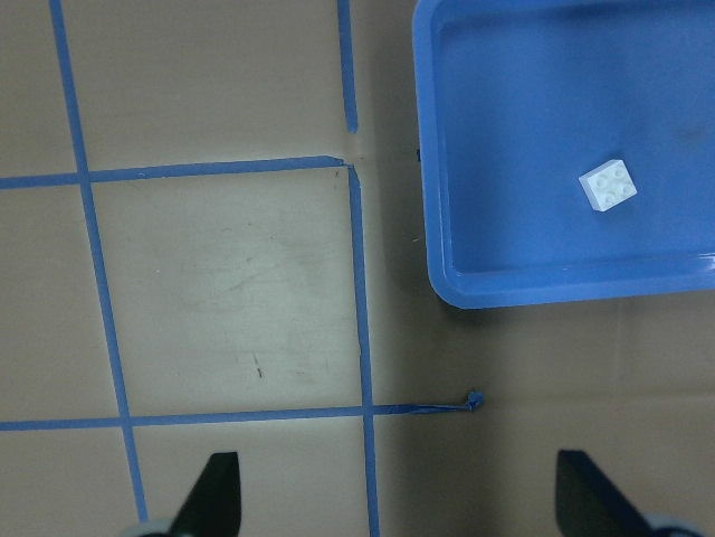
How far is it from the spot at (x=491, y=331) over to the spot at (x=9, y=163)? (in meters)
0.460 m
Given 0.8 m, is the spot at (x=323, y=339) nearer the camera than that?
yep
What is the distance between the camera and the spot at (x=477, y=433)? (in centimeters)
50.8 cm
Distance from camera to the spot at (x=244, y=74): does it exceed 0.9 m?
nope
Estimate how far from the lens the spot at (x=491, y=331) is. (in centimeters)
48.5 cm
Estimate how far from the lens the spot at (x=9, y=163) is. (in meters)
0.458 m
